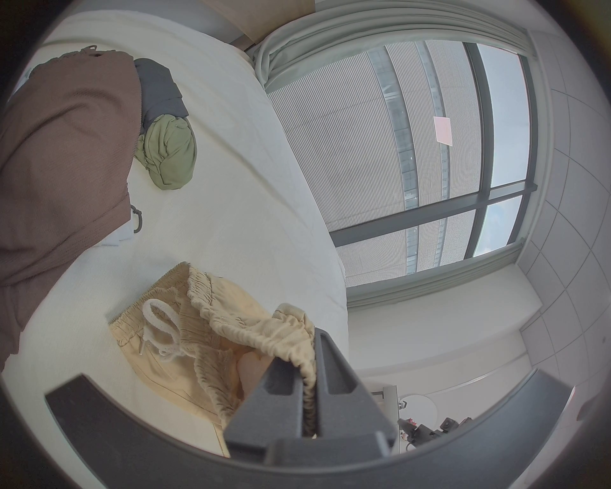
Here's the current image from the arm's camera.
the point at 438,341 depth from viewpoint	53.4 in
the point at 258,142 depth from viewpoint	20.9 in
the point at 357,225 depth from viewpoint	58.9 in
